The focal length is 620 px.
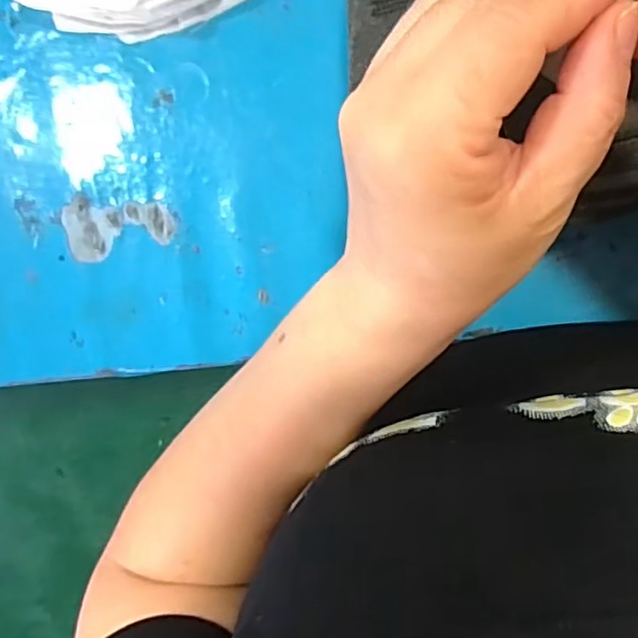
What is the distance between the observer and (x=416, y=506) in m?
0.194

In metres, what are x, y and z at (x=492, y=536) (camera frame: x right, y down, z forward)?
(0.051, 0.063, 0.178)

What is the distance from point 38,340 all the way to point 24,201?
0.079m

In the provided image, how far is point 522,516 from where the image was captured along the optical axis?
0.587 ft

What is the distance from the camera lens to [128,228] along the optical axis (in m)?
0.355

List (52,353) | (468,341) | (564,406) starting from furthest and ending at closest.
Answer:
(52,353) → (468,341) → (564,406)

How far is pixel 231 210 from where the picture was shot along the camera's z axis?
344 mm

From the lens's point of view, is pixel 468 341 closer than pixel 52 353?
Yes

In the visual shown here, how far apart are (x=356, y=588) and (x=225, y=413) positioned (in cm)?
10.6

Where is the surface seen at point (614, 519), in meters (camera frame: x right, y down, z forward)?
(0.085, 0.057, 0.171)

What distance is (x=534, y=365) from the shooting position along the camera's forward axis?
29.7 centimetres

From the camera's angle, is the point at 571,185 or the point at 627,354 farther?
the point at 627,354

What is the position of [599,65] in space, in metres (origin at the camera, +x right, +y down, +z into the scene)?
(0.073, -0.065, 0.149)

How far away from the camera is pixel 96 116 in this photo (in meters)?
0.352

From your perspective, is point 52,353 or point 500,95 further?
point 52,353

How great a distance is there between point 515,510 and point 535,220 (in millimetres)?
85

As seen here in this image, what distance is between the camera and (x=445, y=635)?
0.542ft

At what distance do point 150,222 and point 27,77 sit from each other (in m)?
0.103

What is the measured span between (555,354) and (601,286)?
0.044m

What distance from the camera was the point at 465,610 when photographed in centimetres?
16.8

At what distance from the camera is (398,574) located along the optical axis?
18.1 centimetres

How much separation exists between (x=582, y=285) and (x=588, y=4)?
0.617 ft

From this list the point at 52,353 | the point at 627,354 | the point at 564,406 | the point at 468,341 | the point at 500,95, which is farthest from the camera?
the point at 52,353
